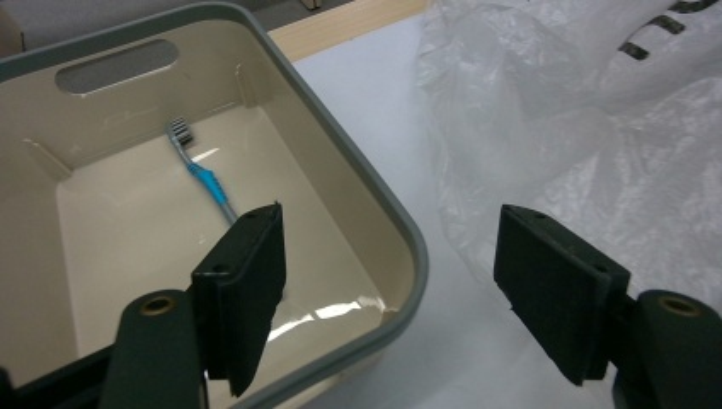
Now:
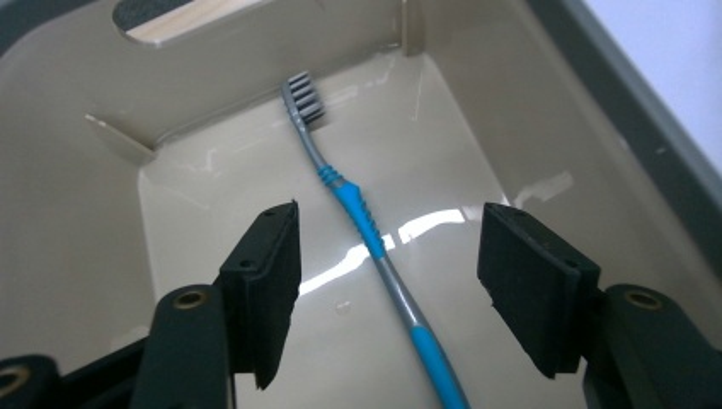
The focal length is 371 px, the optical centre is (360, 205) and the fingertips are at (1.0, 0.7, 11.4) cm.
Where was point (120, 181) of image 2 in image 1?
[43, 192]
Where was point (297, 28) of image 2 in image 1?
[173, 89]
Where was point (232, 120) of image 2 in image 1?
[132, 150]
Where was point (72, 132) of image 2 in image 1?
[11, 150]
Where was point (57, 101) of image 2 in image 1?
[6, 125]
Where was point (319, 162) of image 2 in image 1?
[188, 162]
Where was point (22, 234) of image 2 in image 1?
out of view
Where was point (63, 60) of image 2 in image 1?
[16, 100]
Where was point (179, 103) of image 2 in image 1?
[94, 135]
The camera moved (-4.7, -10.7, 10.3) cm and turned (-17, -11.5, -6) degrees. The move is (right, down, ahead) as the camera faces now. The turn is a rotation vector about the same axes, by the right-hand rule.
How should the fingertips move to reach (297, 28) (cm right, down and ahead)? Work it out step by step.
Same point in image 1: (173, 89)
Lens distortion: small
With the camera's turn undone = (173, 89) rotated by (17, 11.5, 6) degrees = (258, -51)
Disparity in y = -51 − 28 = -79 px
Pixels from centre = -51 − 205 = -256 px
Depth = (focal length × move down − pixels from centre × move ahead) ÷ disparity = (371 × (-10.7) − (-256) × 10.3) ÷ (-79) = (-3969.7 − (-2636.8)) ÷ (-79) = -1332.9 ÷ (-79) = 16.9 cm
Right of the camera = (x − centre x) × depth ÷ focal length = (297 − 360) × 16.9 ÷ 371 = -2.9 cm
Down from the camera = (y − centre y) × depth ÷ focal length = (28 − 205) × 16.9 ÷ 371 = -8.1 cm
From the fingertips = (right, down, depth) − fingertips = (-2.9, -8.1, 16.9) − (1.0, 0.7, 11.4) = (-3.9, -8.8, 5.5) cm
Between the fingers? no
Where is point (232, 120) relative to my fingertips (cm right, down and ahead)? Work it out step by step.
Same point in image 1: (132, 150)
Lens distortion: small
With the camera's turn undone = (132, 150) rotated by (17, 11.5, 6) degrees = (221, 20)
Disparity in y = 20 − 120 = -100 px
Pixels from centre = 20 − 205 = -185 px
Depth = (focal length × move down − pixels from centre × move ahead) ÷ disparity = (371 × (-10.7) − (-185) × 10.3) ÷ (-100) = (-3969.7 − (-1905.5)) ÷ (-100) = -2064.2 ÷ (-100) = 20.6 cm
Right of the camera = (x − centre x) × depth ÷ focal length = (232 − 360) × 20.6 ÷ 371 = -7.1 cm
Down from the camera = (y − centre y) × depth ÷ focal length = (120 − 205) × 20.6 ÷ 371 = -4.7 cm
From the fingertips = (right, down, depth) − fingertips = (-7.1, -4.7, 20.6) − (1.0, 0.7, 11.4) = (-8.1, -5.4, 9.2) cm
Between the fingers? no
